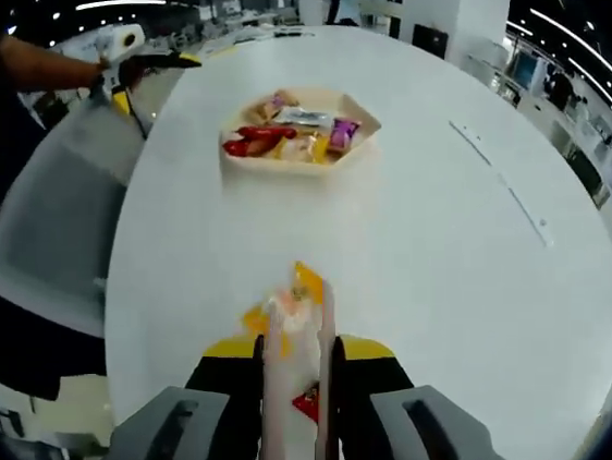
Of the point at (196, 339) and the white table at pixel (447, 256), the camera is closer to the point at (196, 339).
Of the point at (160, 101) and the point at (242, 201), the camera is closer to the point at (242, 201).
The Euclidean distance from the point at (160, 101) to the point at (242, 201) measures 45.1 cm.
